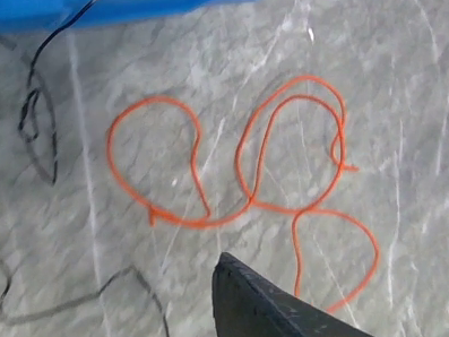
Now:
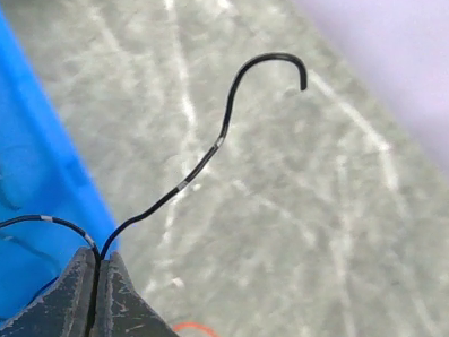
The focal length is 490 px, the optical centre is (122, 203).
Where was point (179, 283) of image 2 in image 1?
[311, 35]
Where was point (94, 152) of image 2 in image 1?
out of view
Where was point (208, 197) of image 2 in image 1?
out of view
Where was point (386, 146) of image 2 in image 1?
out of view
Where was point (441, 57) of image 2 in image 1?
out of view
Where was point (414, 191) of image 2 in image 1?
out of view
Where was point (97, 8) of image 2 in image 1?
out of view
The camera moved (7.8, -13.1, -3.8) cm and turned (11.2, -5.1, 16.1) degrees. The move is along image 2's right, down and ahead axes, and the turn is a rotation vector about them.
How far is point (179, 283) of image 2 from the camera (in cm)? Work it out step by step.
Match in image 1: (311, 35)
Lens distortion: small
With the camera's turn undone = (311, 35) rotated by (-11.2, 5.1, -16.1) degrees = (310, 82)
Parallax in y = 82 − 283 = -201 px
Pixels from centre = 82 − 203 = -121 px
Depth = (focal length × move down − pixels from centre × move ahead) ÷ parallax = (490 × (-13.1) − (-121) × (-3.8)) ÷ (-201) = (-6419 − 459.8) ÷ (-201) = -6878.8 ÷ (-201) = 34.2 cm
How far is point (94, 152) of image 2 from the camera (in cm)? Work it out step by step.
Match in image 1: out of view, so can't triangulate
Depth ≈ 34.0 cm
